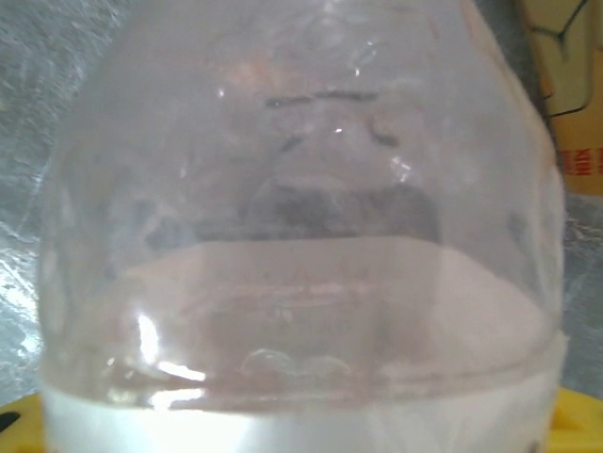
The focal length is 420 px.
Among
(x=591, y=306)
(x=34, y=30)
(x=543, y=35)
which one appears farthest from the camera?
(x=591, y=306)

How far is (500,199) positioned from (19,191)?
0.486ft

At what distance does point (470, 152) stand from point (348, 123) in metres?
0.039

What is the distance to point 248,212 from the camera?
0.124 meters

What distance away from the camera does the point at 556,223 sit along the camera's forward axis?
13.3 cm

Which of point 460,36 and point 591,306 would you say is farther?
point 591,306

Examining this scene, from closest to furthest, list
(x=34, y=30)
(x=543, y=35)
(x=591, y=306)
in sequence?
(x=543, y=35) → (x=34, y=30) → (x=591, y=306)

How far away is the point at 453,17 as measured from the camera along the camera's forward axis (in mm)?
120

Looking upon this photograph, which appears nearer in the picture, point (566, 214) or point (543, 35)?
point (543, 35)

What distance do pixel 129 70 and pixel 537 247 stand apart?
13.7 centimetres

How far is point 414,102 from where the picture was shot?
0.403 ft

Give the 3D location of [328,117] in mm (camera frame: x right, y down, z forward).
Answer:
(8, -32, 121)

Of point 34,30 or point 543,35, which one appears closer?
point 543,35

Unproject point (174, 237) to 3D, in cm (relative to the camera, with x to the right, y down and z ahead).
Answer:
(-3.8, 0.3, 12.4)

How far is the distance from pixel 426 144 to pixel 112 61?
0.096 meters

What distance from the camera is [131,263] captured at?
0.401 ft

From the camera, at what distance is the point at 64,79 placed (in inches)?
4.85

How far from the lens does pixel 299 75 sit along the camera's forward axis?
0.390 ft

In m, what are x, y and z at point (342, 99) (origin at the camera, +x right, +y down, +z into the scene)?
(0.012, -0.037, 0.120)

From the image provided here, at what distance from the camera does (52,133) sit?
12.5cm

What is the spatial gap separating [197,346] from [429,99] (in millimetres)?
95

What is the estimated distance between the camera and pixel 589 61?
8.9cm
